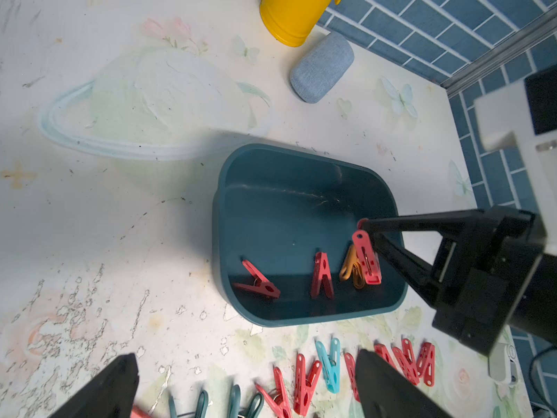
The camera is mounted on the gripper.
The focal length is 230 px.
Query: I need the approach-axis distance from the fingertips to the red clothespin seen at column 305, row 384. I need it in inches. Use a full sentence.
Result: Counting only the direction the gripper points, the red clothespin seen at column 305, row 384 is ahead of the jaw tips by 3.8 inches.
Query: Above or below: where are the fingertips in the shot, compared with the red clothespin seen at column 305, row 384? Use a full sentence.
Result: In the shot, the fingertips are above the red clothespin seen at column 305, row 384.
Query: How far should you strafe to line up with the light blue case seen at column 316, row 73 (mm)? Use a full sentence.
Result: Seen from the wrist camera, the light blue case seen at column 316, row 73 is offset from the fingertips by 107 millimeters right.
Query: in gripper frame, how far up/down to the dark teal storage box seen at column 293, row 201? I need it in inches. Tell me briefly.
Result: Move 1.3 inches down.
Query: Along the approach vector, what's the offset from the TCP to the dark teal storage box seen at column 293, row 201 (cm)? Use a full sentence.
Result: In the pointing direction, the distance still to close between the jaws and the dark teal storage box seen at column 293, row 201 is 23.5 centimeters.
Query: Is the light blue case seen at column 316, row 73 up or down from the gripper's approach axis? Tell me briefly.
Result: The gripper should go up.
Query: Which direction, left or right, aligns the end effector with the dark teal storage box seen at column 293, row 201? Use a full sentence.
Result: The side of the gripper that the dark teal storage box seen at column 293, row 201 is on is the right.
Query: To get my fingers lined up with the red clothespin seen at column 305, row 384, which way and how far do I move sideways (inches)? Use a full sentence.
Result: With respect to the gripper tips, the lateral displacement of the red clothespin seen at column 305, row 384 is 2.7 inches right.
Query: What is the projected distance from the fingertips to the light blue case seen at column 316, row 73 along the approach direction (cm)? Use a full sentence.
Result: Measured along the approach axis, the fingertips are short of the light blue case seen at column 316, row 73 by 34.5 centimeters.
